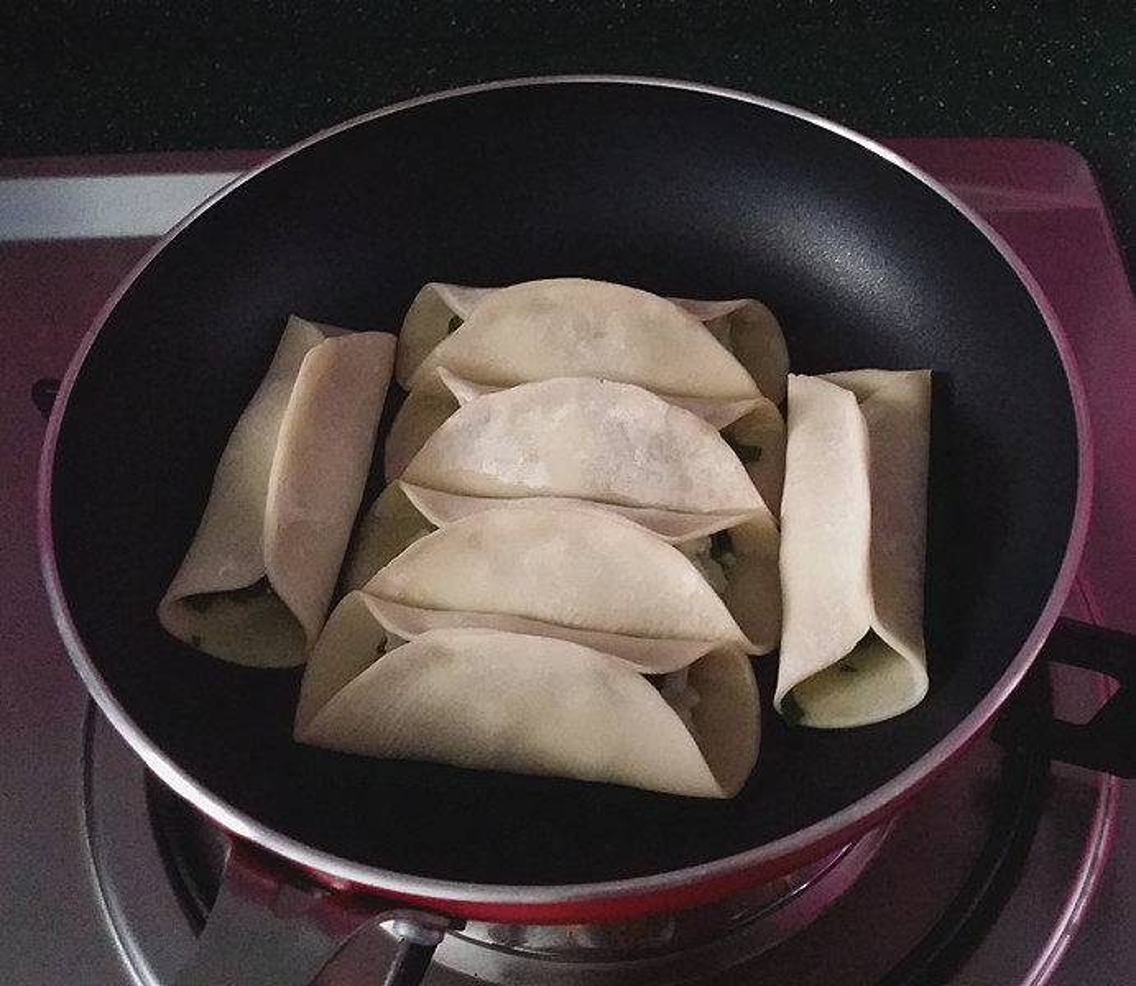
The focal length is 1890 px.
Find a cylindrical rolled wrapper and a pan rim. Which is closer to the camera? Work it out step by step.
Cylindrical rolled wrapper: at (283, 502), depth ~ 45.2 cm
Pan rim: at (604, 888), depth ~ 36.3 cm
Comparison: 36.3 < 45.2
Answer: pan rim
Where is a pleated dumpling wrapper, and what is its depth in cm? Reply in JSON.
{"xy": [530, 705], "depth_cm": 41.5}
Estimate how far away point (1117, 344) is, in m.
0.528
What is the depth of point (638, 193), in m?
0.512
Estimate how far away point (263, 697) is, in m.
0.444
